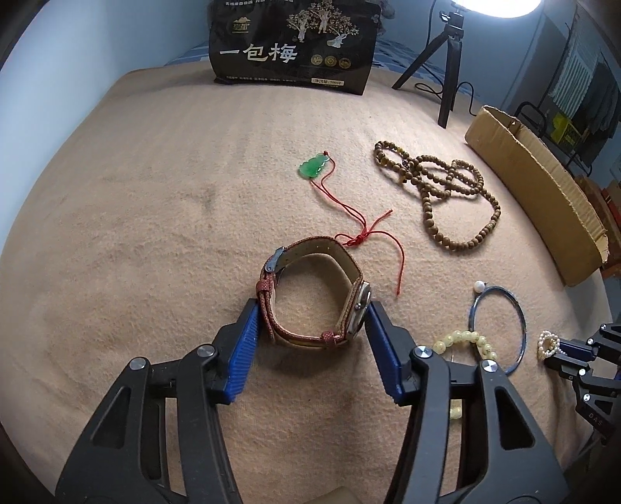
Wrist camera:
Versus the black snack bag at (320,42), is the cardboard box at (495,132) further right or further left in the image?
right

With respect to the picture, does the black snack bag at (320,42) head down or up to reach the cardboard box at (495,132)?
down

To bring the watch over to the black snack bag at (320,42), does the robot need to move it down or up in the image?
up

